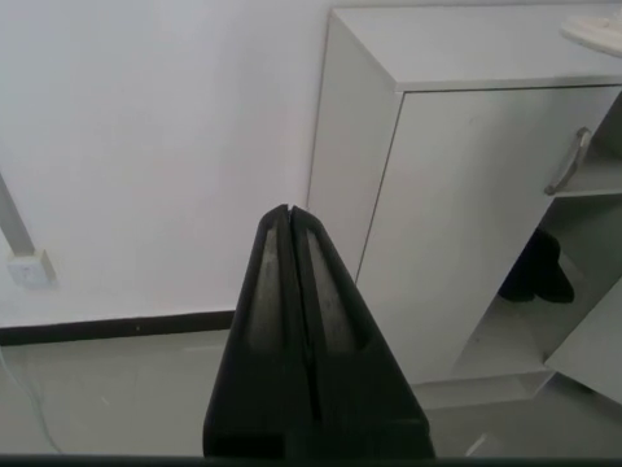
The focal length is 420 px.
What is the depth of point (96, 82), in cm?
67.4
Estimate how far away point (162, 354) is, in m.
1.08
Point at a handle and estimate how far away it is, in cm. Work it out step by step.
Location: (572, 166)
Edges: (554, 194), (589, 130)
Size in the image = sqrt((589 - 554)^2 + (194 - 130)^2) = 73 px
Real size ≈ 8.4 cm
Depth = focal length * real size / size in the image = 420 * 8.4 / 73 = 48.3 cm
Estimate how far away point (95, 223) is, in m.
0.86
